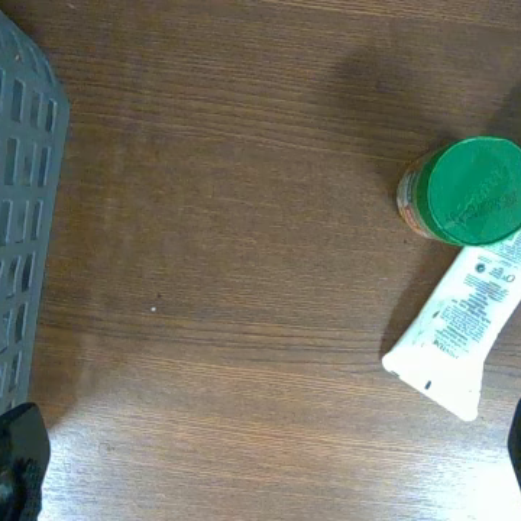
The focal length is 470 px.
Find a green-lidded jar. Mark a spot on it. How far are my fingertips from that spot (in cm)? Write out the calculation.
Where the fingertips would meet: pixel (278, 428), depth: about 9.5 cm
Green-lidded jar: pixel (469, 185), depth: about 27.6 cm
Forward = object depth - fingertip depth = 27.6 - 9.5 = 18.1 cm
Right of the fingertips: about 11.0 cm
Down from the fingertips: about -7.8 cm
Straight-line distance = sqrt(forward^2 + right^2 + down^2) = sqrt(18.1^2 + 11.0^2 + (-7.8)^2) = 22.6 cm
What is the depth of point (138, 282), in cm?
37.1
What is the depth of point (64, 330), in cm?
37.6
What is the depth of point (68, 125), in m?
0.358
